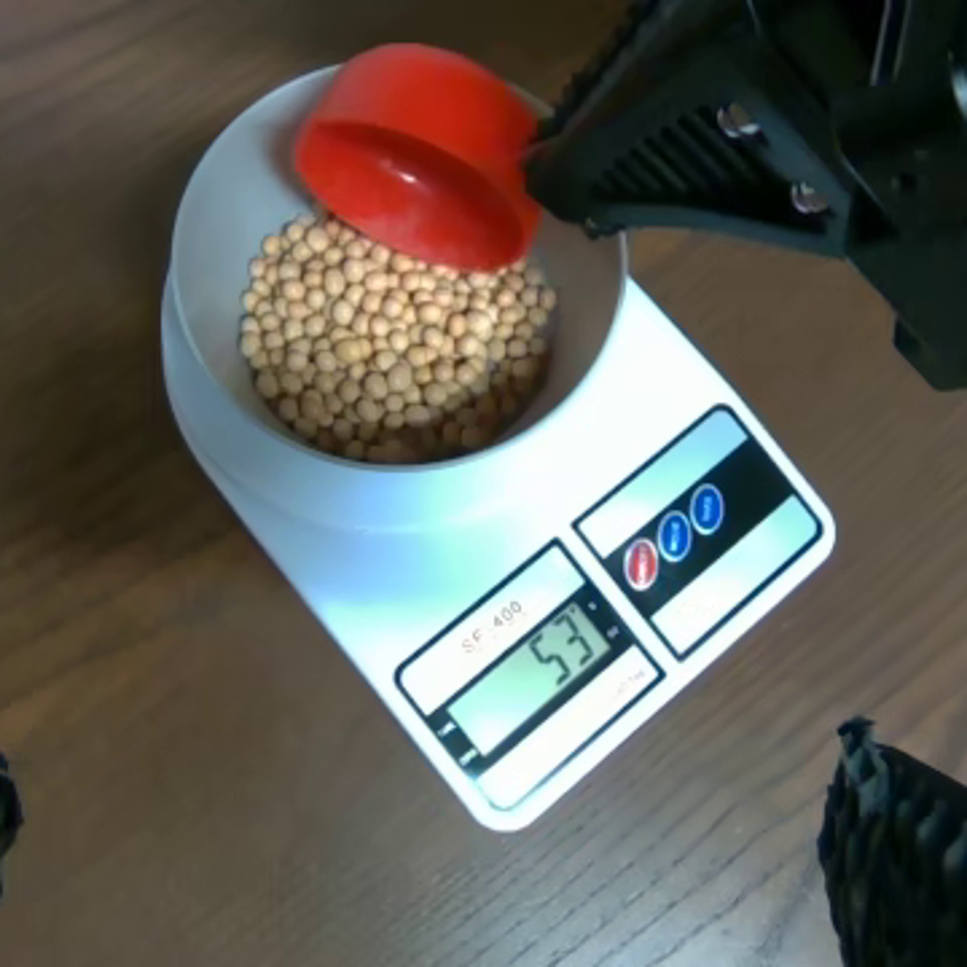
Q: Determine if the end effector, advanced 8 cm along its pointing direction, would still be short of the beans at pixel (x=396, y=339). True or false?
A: True.
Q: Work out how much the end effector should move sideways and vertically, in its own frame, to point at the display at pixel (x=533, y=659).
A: Shift 3.3 cm right and 9.4 cm down.
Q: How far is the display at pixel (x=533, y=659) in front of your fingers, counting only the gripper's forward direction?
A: Roughly 14.7 cm.
